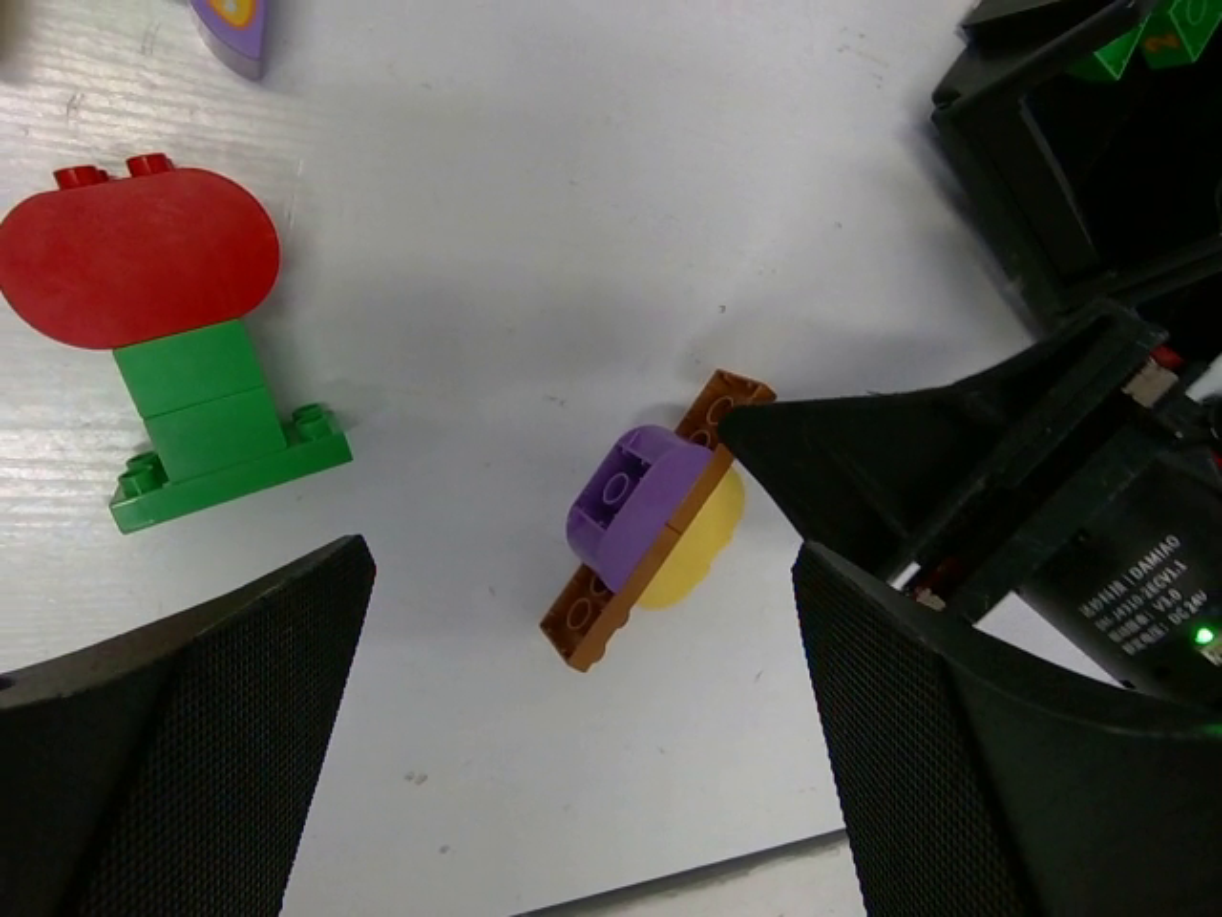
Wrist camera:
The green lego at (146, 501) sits 0.200 metres from the camera.
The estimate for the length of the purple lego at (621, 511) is 0.057 metres.
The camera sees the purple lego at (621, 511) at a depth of 0.271 metres.
